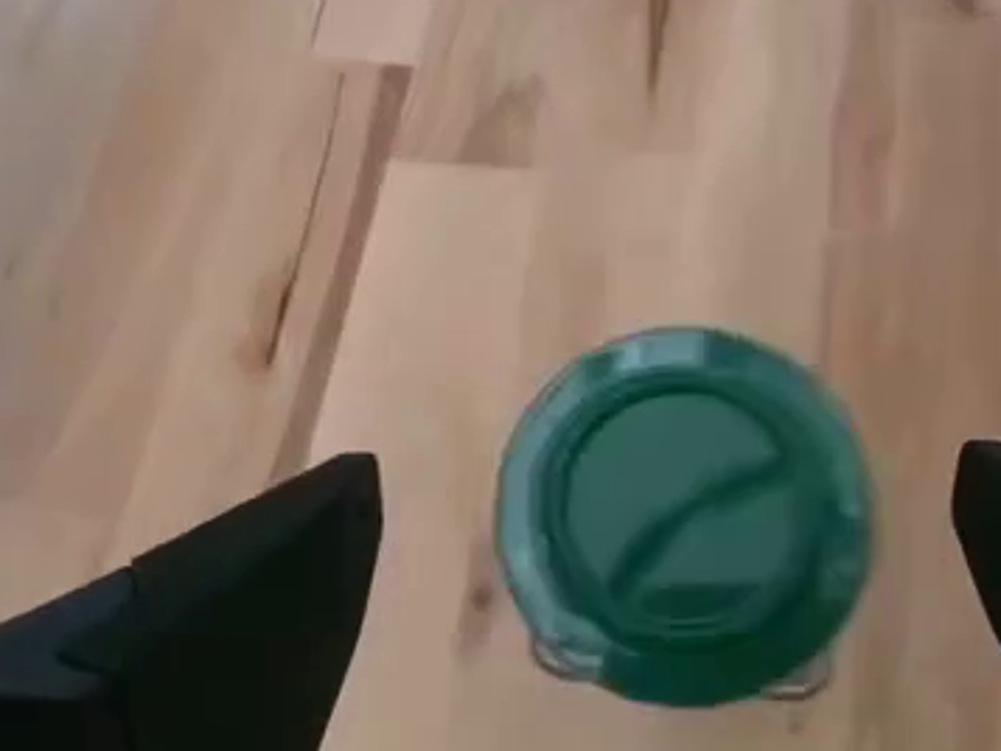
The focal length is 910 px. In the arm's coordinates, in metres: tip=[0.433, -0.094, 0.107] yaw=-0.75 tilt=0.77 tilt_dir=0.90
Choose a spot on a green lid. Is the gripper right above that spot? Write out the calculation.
Green lid: pixel (682, 474)
Spot straight below the gripper: (671, 498)
Error right in the image ≈ 0.001 m
Error up in the image ≈ 0.002 m
Image right, in the arm's axes = (cos(yaw), sin(yaw)) = (cos(-0.75), sin(-0.75)) = (0.732, -0.682)
Image up, in the arm's axes = (-sin(yaw), cos(yaw)) = (0.682, 0.732)
Move = error right × image right + error up × image up = 0.001 × (0.732, -0.682) + 0.002 × (0.682, 0.732) = (0.002, 0.001) m
Target = tip + move = (0.433, -0.094) + (0.002, 0.001) = (0.435, -0.093) m
Distance to move = √(0.002² + 0.001²) = 0.002 m
Lined up (within 0.02 m)? 0.002 < 0.02, so yes
